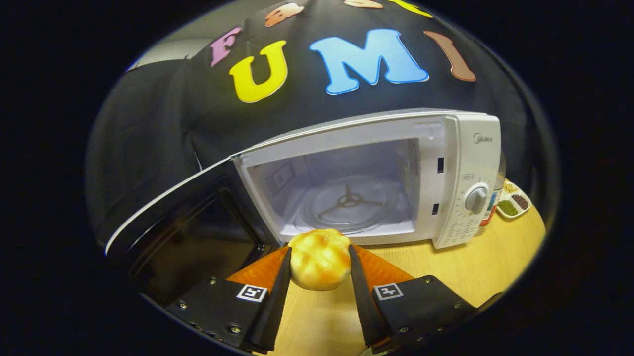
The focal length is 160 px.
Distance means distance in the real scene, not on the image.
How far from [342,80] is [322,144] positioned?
388 millimetres

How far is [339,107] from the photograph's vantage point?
46.0 centimetres

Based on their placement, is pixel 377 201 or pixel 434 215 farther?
pixel 377 201

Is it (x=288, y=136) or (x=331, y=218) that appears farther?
(x=331, y=218)

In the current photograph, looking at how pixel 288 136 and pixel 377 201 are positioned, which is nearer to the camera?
pixel 288 136

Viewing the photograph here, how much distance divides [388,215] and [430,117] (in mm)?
220

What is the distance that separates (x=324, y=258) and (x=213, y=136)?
83.2 cm

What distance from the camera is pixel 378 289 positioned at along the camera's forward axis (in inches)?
2.41

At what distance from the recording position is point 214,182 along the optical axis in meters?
0.196

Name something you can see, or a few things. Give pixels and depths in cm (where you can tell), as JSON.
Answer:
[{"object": "door", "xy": [183, 217]}, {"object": "counter", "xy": [446, 267]}, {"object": "bun", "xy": [319, 258], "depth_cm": 11.5}]

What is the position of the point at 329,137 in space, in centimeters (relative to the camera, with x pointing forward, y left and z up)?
(18.4, -1.0, 6.4)

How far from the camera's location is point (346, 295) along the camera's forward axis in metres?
0.200

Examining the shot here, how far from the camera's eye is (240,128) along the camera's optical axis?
59.5cm

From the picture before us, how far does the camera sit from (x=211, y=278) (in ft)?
0.199

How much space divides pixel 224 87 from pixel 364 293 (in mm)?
871

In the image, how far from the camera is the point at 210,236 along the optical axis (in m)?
0.186

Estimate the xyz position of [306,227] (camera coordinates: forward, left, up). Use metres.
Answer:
(0.322, 0.031, -0.102)

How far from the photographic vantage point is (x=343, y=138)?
0.181 metres
